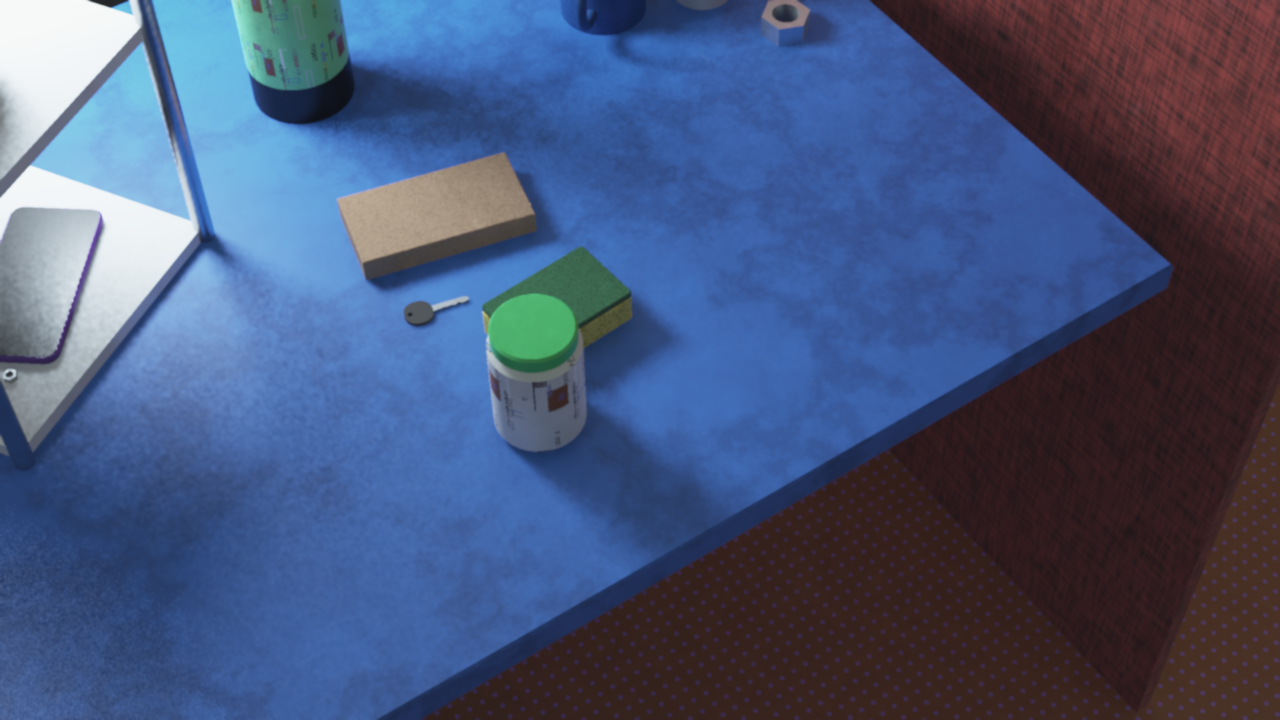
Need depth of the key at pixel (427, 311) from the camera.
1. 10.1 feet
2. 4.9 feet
2
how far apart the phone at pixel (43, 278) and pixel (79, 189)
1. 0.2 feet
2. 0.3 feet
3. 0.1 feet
2
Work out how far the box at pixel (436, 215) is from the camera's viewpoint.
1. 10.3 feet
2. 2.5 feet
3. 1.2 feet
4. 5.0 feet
4
